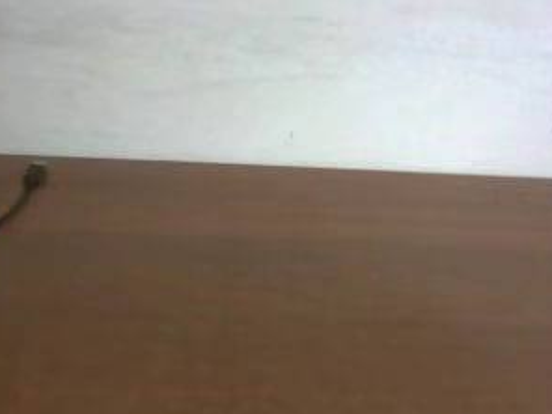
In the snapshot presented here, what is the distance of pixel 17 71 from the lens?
0.557 metres

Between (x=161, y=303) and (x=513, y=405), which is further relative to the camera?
(x=161, y=303)

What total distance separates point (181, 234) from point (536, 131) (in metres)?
0.394

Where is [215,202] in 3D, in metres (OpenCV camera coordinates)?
(-0.057, -0.004, 0.550)

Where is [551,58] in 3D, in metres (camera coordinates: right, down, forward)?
(0.255, -0.140, 0.643)

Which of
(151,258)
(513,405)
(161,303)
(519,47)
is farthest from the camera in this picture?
(519,47)

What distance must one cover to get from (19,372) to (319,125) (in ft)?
1.321

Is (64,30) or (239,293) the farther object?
(64,30)

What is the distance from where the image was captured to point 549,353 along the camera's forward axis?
42.4 cm

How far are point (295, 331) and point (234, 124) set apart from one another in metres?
0.277

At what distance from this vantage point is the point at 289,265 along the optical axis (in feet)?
1.552

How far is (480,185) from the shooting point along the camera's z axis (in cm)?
66.1

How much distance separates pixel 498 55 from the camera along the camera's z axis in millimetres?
633

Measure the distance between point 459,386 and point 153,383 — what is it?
182 millimetres

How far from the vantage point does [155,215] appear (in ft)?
1.683

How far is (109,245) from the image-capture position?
46.2cm

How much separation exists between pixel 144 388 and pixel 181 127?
33.5 cm

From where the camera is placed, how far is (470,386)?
0.382 metres

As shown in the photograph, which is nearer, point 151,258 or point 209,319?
point 209,319

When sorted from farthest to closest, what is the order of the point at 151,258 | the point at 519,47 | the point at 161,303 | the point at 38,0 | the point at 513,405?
the point at 519,47 → the point at 38,0 → the point at 151,258 → the point at 161,303 → the point at 513,405

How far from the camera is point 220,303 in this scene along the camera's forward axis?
1.368 feet

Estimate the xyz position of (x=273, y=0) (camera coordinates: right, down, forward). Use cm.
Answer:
(-0.6, -18.7, 57.2)

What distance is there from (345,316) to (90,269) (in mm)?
184
